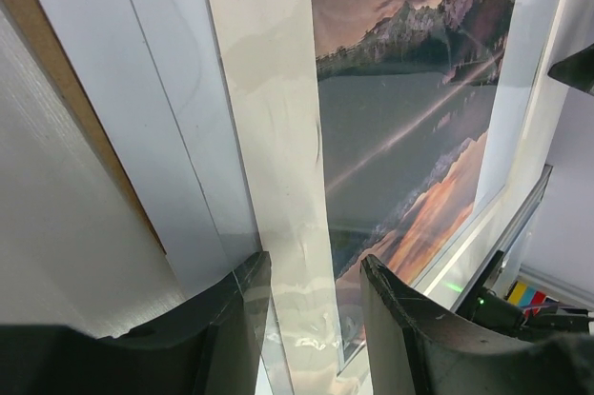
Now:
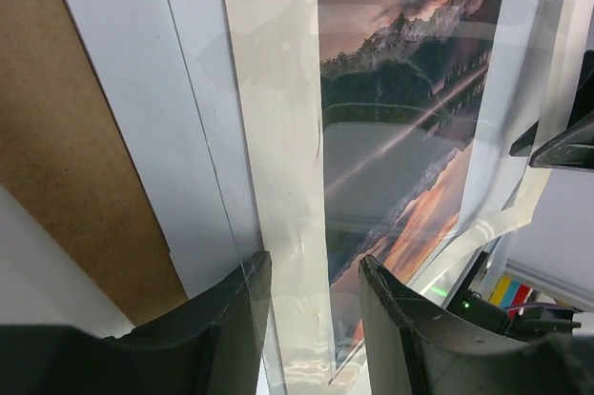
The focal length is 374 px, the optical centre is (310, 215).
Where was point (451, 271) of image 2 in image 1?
[466, 265]
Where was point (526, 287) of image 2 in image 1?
[542, 294]
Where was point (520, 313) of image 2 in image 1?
[536, 311]
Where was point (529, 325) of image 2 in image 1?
[545, 318]
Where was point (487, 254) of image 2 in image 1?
[503, 253]
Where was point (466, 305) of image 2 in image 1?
[481, 301]
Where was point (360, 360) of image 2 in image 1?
hidden
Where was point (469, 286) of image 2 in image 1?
[484, 284]
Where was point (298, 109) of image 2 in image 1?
moved
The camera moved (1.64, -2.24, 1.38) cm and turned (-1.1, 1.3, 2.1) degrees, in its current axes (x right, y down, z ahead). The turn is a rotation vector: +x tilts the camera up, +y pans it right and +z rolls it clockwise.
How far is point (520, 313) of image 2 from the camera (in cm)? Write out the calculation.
Match in image 1: (536, 311)
Lens distortion: small
Corrected for the turn = (536, 311) rotated by (1.1, -1.3, -2.1) degrees = (527, 294)
Parallax in y = 294 − 313 = -19 px
Pixels from centre = 294 − 215 = 79 px
Depth = (focal length × move down − pixels from centre × move ahead) / parallax = (374 × (-2.24) − 79 × 1.38) / (-19) = (-837.76 − 109.02) / (-19) = -946.78 / (-19) = 49.8 cm
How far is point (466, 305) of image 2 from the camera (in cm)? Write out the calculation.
Match in image 1: (481, 301)
Lens distortion: small
Corrected for the turn = (481, 301) rotated by (1.1, -1.3, -2.1) degrees = (473, 287)
Parallax in y = 287 − 305 = -18 px
Pixels from centre = 287 − 215 = 72 px
Depth = (focal length × move down − pixels from centre × move ahead) / parallax = (374 × (-2.24) − 72 × 1.38) / (-18) = (-837.76 − 99.36) / (-18) = -937.12 / (-18) = 52.1 cm
